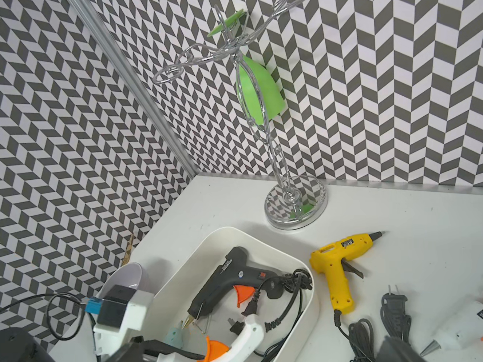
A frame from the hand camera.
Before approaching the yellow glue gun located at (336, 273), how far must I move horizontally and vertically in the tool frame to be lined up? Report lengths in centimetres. 14.9 cm right / 17.4 cm down
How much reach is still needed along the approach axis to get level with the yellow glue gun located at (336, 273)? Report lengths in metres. Around 0.247 m
